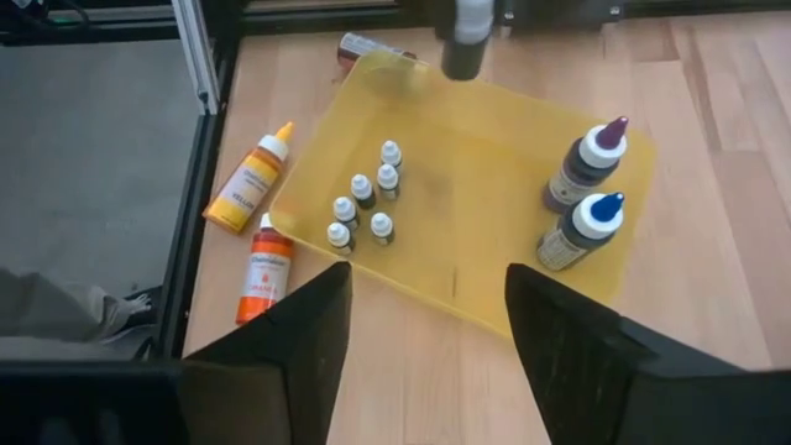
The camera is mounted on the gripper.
Q: Gripper shoves the small bottle at [591, 220] sideways, camera view: which way does it go, left or right?
A: Right
Q: If you cut the photo in half but wanted to keep the small bottle at [591, 220], which half would you keep, left or right?
A: Right
Q: A crop window starts centred on the image; to move it farther from the orange bottle at [273, 246], should it slide left or right?
A: Right
Q: Scanning the camera image from right to left, does the orange bottle at [273, 246] show up earlier than the gripper?
A: No
